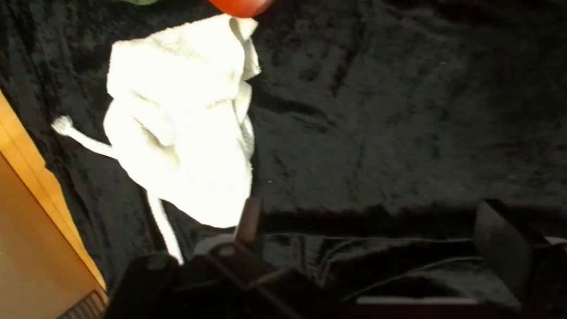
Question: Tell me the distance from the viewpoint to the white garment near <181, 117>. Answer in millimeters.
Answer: Looks like 398 millimeters.

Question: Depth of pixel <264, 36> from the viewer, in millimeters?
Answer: It's 382 millimeters away.

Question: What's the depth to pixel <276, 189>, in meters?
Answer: Its depth is about 0.432 meters.

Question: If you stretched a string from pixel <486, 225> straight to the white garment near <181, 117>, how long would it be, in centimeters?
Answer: They're about 31.4 centimeters apart.

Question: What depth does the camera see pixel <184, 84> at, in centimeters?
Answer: Roughly 38.1 centimeters.

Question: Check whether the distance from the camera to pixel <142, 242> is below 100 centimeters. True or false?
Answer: true

